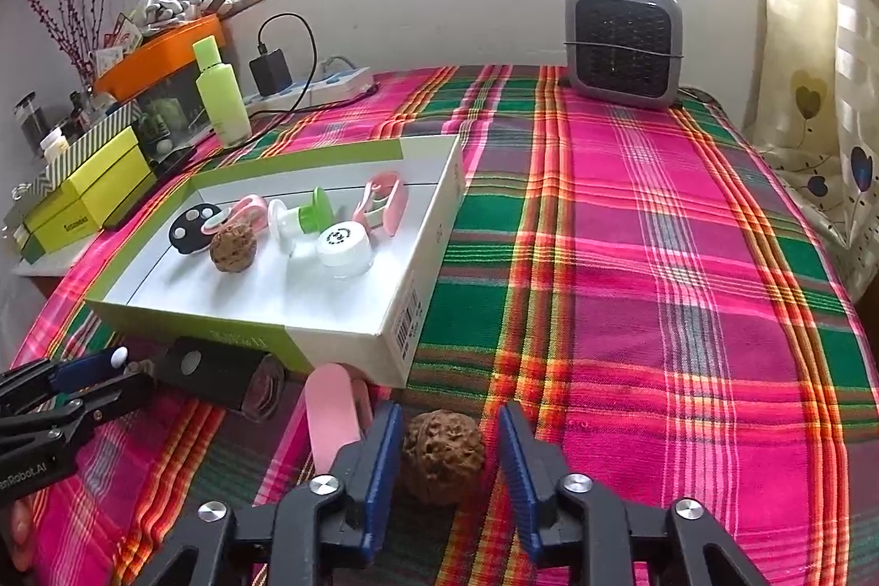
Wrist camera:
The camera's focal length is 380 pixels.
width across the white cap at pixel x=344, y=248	1.0 inches
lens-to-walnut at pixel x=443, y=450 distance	4.1 inches
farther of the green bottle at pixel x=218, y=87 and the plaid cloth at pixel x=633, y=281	The green bottle
